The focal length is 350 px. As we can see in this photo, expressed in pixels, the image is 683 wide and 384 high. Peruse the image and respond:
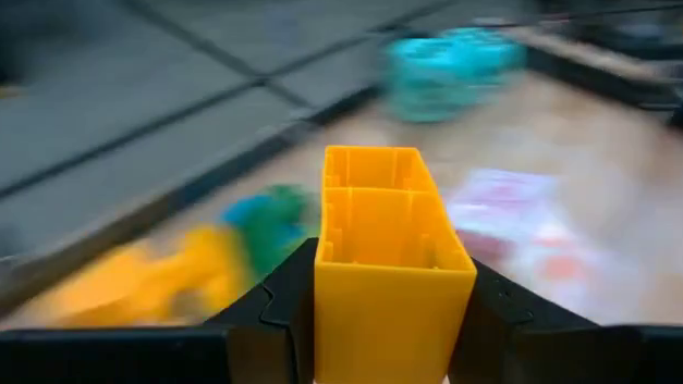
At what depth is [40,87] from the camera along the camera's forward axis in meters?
2.034

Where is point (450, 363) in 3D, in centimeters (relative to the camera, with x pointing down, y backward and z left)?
(4.1, -8.4, -2.6)

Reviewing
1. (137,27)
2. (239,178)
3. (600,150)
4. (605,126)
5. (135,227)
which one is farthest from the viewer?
(137,27)

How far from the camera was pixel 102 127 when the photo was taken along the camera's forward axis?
1819 mm

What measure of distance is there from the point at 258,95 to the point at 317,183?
74.74 inches

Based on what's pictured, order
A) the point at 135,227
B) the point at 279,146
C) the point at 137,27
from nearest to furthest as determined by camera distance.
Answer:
1. the point at 135,227
2. the point at 279,146
3. the point at 137,27

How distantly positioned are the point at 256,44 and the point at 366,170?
278.6 centimetres

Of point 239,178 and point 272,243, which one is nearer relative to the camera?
point 272,243

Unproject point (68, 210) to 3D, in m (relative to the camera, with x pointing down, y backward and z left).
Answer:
(0.076, -1.437, 1.119)

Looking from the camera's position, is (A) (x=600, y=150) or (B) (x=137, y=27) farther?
(B) (x=137, y=27)

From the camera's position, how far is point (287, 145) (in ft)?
1.399

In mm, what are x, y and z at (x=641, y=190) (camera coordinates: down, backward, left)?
(-1, -412, -356)

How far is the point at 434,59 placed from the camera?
0.427 meters

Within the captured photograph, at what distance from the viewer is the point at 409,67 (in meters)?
0.415

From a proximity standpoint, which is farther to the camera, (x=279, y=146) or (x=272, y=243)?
(x=279, y=146)

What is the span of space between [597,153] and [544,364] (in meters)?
0.516

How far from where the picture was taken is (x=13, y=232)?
1.350 m

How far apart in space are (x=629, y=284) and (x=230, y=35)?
290.0cm

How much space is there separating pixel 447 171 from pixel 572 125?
239 mm

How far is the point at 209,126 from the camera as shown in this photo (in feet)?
6.183

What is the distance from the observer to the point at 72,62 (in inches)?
88.59

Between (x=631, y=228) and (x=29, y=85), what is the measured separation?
2.767m

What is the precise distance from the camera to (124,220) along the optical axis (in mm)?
313
